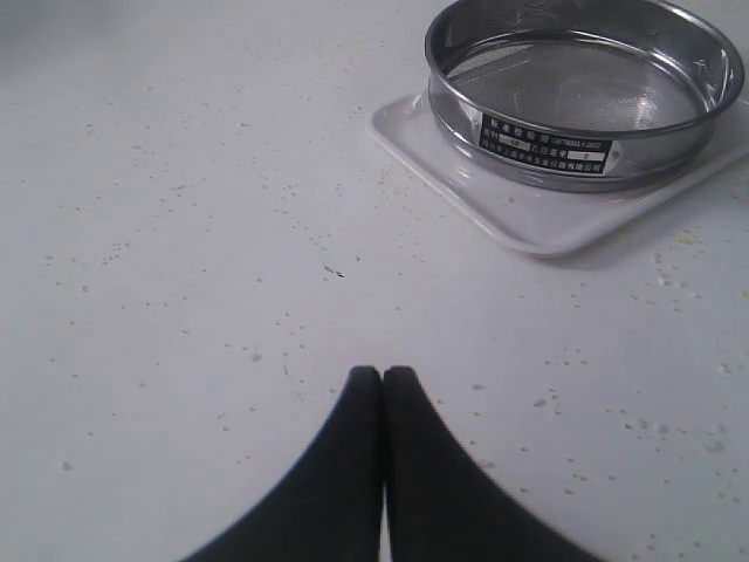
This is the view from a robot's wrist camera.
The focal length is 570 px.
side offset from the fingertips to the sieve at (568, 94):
Right 0.142 m.
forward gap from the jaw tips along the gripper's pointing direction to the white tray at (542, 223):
0.225 m.
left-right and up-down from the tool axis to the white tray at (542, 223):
Right 0.099 m, down 0.030 m.
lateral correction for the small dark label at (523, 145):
Right 0.087 m.
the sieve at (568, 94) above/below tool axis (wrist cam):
Up 0.033 m.
